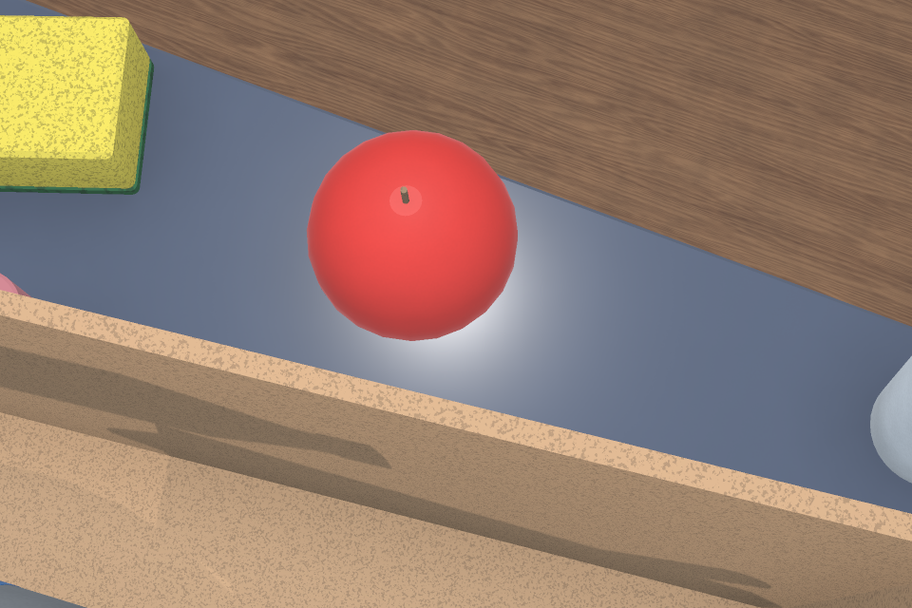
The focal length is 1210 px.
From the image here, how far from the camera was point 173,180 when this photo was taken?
516 millimetres

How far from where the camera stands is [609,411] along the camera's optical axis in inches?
18.96

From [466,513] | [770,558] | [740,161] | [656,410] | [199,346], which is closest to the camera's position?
[199,346]

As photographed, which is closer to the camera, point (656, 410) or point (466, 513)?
point (466, 513)

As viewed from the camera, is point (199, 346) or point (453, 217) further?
point (453, 217)

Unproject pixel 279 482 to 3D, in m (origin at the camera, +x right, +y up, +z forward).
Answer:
(-0.068, -0.069, 0.467)

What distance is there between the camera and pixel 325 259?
0.442m

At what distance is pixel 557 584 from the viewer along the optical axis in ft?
1.509

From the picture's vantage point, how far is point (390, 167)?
43.6 centimetres

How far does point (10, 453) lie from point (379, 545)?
6.00 inches

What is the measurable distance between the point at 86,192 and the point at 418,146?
0.525 ft

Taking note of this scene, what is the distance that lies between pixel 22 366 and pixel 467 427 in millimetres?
149

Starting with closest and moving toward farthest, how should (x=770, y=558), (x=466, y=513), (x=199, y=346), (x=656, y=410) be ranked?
(x=199, y=346), (x=770, y=558), (x=466, y=513), (x=656, y=410)

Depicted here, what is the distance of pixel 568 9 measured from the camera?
1.575 m

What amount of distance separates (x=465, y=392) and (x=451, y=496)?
0.116 m

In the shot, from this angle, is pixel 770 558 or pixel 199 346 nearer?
pixel 199 346

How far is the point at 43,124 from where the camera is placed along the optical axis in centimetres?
48.1

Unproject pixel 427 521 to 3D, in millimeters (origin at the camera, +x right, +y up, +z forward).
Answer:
(-11, -83, 464)

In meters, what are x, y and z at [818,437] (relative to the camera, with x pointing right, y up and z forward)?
(0.143, -0.053, 0.476)

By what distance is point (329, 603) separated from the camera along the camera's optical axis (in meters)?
0.461

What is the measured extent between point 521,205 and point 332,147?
85mm

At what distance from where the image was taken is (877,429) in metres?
0.465

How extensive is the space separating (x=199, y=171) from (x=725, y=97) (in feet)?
3.708
